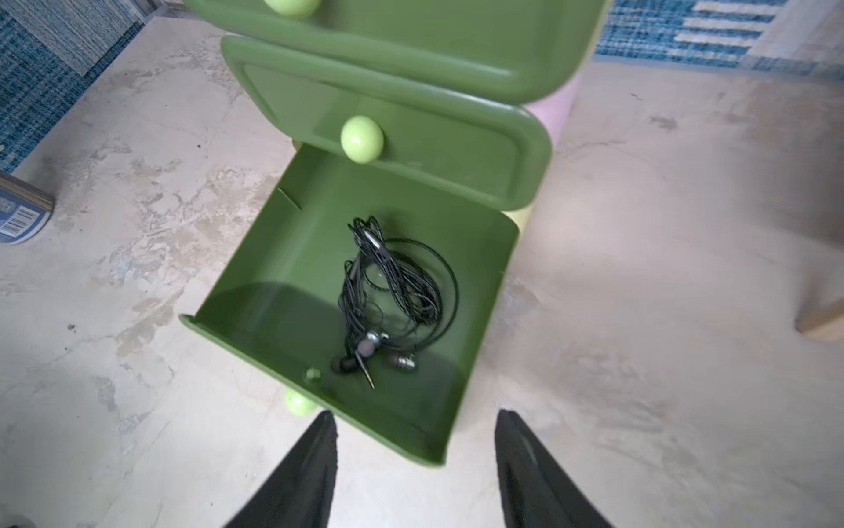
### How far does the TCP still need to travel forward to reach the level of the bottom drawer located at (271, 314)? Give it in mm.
153 millimetres

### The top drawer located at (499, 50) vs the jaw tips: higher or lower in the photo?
higher

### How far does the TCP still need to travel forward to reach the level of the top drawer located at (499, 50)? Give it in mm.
57 millimetres

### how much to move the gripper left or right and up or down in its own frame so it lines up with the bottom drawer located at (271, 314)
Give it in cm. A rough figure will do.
13 centimetres to the left, 7 centimetres down

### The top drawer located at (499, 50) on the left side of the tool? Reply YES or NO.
NO

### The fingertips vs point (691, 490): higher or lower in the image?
higher

